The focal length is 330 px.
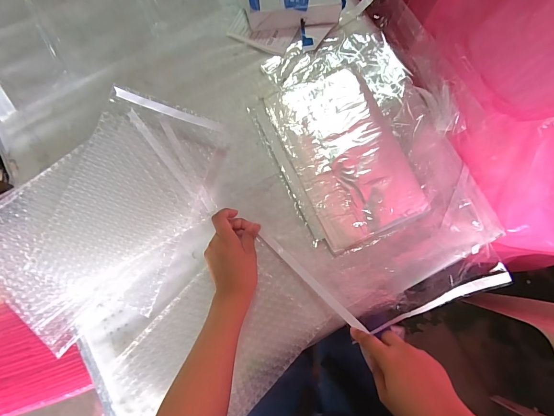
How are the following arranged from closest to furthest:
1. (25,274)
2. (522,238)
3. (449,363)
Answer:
1. (25,274)
2. (522,238)
3. (449,363)

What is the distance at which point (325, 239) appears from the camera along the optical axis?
1.623ft

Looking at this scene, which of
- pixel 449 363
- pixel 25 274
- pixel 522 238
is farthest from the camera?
pixel 449 363

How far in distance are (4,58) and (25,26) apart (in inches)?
2.61

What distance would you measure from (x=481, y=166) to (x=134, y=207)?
20.70 inches

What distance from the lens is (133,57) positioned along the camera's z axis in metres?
0.55

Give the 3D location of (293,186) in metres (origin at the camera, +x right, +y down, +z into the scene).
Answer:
(0.026, -0.034, 0.514)

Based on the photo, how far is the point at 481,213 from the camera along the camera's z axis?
0.50 m

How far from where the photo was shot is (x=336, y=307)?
0.46 m

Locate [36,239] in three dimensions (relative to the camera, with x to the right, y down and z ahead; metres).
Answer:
(-0.346, 0.045, 0.468)

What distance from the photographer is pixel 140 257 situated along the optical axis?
47.8cm

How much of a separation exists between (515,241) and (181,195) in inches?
21.61

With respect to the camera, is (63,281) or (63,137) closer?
(63,281)

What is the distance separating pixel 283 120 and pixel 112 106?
10.43 inches

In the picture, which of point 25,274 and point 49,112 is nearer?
point 25,274

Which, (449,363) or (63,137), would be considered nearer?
(63,137)

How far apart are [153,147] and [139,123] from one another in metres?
0.04

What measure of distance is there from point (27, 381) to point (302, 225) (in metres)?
0.59

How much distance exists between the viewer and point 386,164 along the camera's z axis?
510 millimetres

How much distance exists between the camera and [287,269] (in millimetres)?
496

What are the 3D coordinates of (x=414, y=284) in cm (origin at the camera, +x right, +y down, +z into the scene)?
(20.8, 11.6, 49.3)

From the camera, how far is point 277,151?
0.52 metres

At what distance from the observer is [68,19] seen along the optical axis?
564 mm
